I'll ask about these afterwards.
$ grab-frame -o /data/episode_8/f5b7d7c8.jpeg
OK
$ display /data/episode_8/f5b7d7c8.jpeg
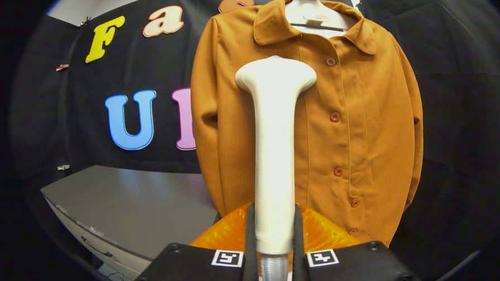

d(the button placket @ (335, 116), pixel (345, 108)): 23 millimeters
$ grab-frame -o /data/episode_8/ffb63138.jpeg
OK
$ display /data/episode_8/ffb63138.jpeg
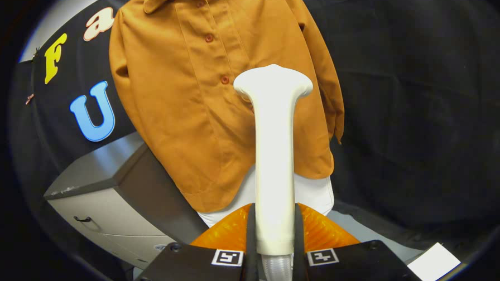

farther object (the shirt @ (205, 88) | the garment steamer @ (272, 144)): the shirt
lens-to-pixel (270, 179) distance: 126 millimeters
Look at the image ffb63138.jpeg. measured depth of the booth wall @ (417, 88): 381 millimeters
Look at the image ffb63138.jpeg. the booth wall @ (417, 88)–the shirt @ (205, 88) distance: 629 millimeters
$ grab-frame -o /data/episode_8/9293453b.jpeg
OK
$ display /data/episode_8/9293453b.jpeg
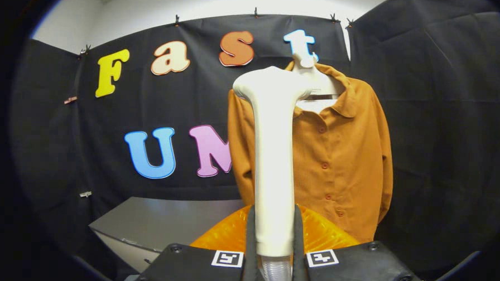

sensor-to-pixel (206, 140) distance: 941 millimeters
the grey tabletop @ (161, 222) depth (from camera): 461 millimeters
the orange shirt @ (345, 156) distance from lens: 413 millimeters
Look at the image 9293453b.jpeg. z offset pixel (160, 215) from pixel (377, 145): 87 millimeters
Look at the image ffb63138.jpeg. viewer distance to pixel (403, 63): 392 millimeters
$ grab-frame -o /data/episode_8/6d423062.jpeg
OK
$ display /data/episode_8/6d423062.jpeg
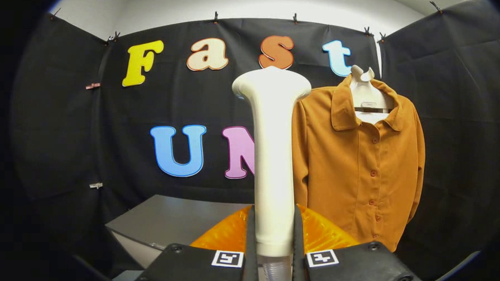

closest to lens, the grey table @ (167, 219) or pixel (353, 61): the grey table @ (167, 219)
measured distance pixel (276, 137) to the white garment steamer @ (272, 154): 15 millimeters
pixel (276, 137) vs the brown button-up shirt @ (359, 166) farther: the brown button-up shirt @ (359, 166)
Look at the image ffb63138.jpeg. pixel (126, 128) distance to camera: 785 millimeters
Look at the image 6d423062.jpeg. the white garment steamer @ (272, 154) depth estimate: 132 millimeters
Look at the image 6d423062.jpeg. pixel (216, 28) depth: 879 millimeters
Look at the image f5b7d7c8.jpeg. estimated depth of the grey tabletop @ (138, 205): 284 millimeters
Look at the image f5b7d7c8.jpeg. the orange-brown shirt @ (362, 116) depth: 249 millimeters
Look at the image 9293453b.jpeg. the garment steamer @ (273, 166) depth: 128 millimeters
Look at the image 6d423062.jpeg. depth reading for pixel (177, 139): 910 millimeters
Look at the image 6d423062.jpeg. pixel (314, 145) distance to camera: 411 millimeters
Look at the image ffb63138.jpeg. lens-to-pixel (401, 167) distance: 557 millimeters
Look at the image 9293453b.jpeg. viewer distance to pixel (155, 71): 862 millimeters
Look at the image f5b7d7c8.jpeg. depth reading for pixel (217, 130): 267 millimeters
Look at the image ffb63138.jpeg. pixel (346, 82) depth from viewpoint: 711 millimeters
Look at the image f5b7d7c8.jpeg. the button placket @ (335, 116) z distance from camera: 252 millimeters
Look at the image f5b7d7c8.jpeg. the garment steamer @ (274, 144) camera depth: 134 millimeters
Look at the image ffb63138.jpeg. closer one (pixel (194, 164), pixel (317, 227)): pixel (317, 227)
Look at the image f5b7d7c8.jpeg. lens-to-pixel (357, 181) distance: 260 millimeters
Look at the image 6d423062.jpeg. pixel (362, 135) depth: 393 millimeters
